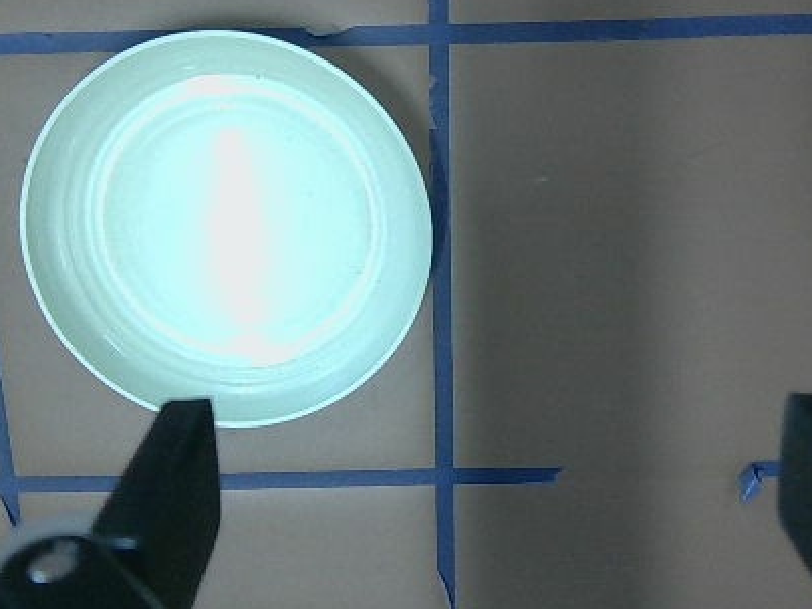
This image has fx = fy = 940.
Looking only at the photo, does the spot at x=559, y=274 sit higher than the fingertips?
yes
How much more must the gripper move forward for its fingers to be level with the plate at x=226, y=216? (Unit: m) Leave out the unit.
0.305
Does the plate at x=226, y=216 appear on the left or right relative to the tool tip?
left
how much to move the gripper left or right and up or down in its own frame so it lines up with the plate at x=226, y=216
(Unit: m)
0.119 left; 0.036 down
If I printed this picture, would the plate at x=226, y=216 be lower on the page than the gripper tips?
no
